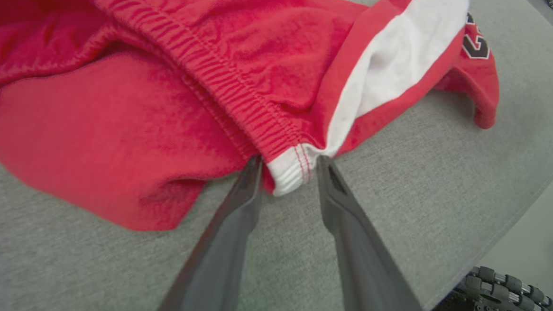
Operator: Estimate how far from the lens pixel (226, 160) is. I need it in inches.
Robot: ~4.6 inches
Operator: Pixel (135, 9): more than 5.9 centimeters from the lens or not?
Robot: Yes
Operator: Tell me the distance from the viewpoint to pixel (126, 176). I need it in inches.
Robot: ~4.0 inches
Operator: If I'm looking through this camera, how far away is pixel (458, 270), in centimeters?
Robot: ~14.0 centimeters
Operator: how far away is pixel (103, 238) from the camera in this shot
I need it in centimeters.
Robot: ~9.9 centimeters
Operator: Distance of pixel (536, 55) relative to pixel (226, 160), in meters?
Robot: ~0.398 meters
